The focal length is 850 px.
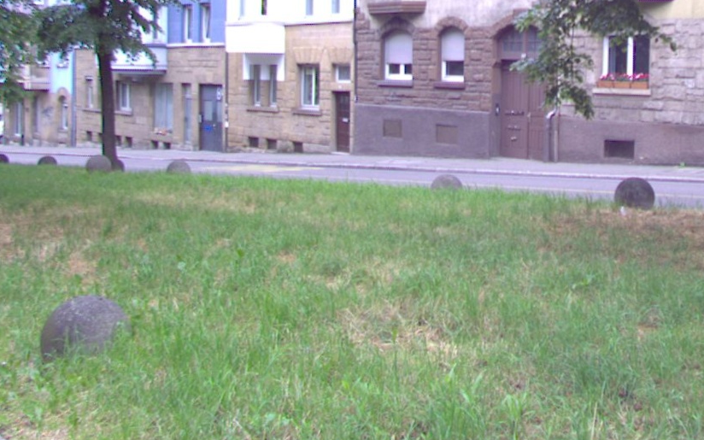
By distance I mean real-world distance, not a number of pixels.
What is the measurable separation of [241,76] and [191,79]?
4.18m

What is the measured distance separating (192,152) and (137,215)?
28.4 m

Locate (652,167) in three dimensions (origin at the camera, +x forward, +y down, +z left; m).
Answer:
(19.66, -1.16, -7.18)

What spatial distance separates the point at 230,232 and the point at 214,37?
28566 mm

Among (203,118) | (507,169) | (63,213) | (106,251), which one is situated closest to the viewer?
(106,251)

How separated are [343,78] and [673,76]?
45.8 ft

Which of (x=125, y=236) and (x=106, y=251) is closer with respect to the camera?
(x=106, y=251)

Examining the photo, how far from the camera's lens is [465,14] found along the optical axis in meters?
24.6

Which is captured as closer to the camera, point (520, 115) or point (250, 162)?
point (520, 115)

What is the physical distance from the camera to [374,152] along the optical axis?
2848 centimetres

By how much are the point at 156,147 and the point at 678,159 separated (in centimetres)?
2752

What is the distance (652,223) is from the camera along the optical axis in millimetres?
7688

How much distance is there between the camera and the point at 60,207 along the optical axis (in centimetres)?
1241

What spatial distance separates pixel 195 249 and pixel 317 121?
23241mm

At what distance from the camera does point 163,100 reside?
4081 centimetres

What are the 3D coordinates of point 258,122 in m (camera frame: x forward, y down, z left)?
(34.20, -3.71, 3.52)

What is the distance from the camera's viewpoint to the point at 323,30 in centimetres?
3036

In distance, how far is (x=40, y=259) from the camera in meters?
8.48

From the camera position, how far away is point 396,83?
27601 mm

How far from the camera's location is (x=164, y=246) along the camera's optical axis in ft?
28.4

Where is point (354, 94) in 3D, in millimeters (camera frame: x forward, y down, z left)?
(29256, -4154, -107)

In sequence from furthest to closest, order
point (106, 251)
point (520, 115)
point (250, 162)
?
point (250, 162)
point (520, 115)
point (106, 251)

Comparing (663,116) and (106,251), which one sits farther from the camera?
(663,116)
